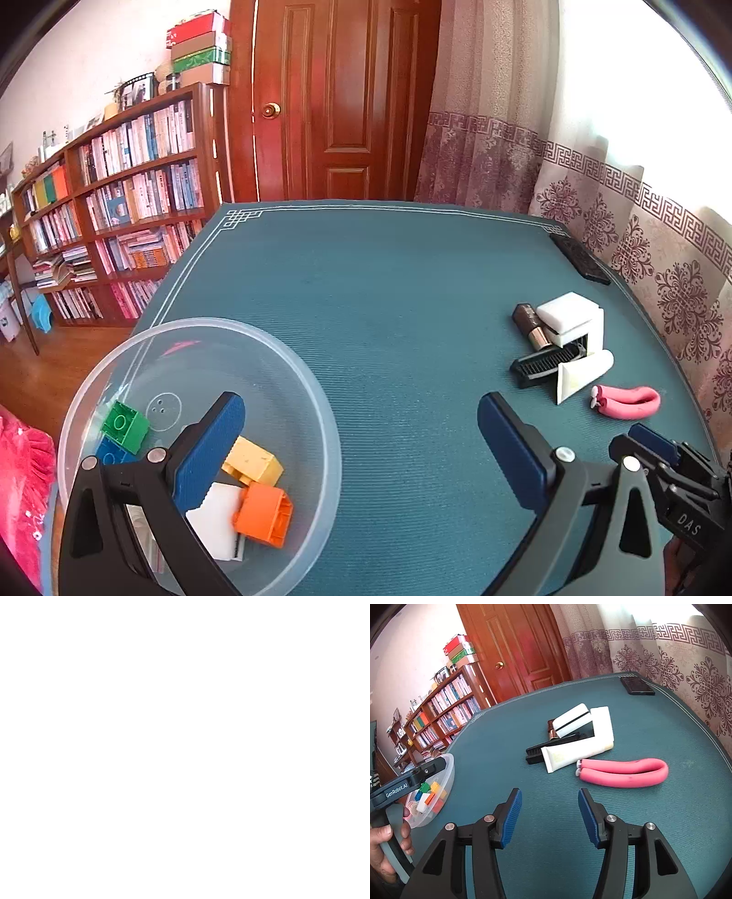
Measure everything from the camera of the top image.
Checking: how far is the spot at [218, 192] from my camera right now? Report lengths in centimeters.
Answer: 93.7 centimeters
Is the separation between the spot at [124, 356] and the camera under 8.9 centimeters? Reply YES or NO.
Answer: NO
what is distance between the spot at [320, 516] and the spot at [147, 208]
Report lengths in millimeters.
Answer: 1329 millimeters
